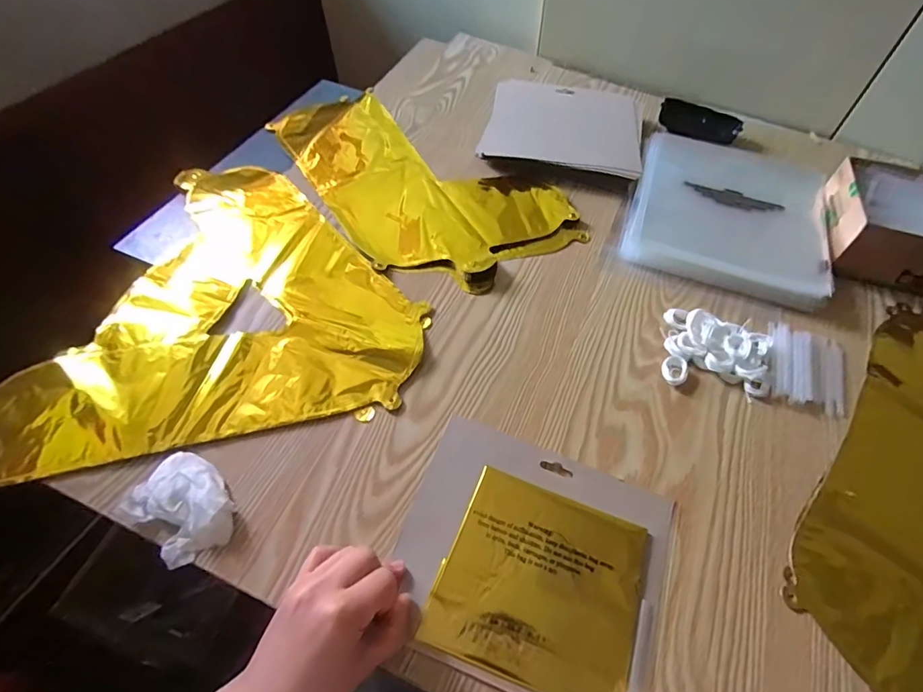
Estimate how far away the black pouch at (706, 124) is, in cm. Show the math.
Edges: (659, 112), (738, 134)
Real span ~ 11.5 cm
Span in the image = sqrt((738 - 659)**2 + (134 - 112)**2) = 82 px
Focal length ~ 480 px
Distance = focal length * real span / span in the image = 480 * 11.5 / 82 = 67.3 cm
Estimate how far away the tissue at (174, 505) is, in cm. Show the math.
Edges: (158, 464), (227, 543)
Real span ~ 7.6 cm
Span in the image = sqrt((227 - 158)**2 + (543 - 464)**2) = 105 px
Distance = focal length * real span / span in the image = 480 * 7.6 / 105 = 34.7 cm
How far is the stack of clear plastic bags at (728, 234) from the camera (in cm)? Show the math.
Edges: (623, 226), (833, 285)
Real span ~ 26.3 cm
Span in the image = sqrt((833 - 623)**2 + (285 - 226)**2) = 218 px
Distance = focal length * real span / span in the image = 480 * 26.3 / 218 = 57.9 cm
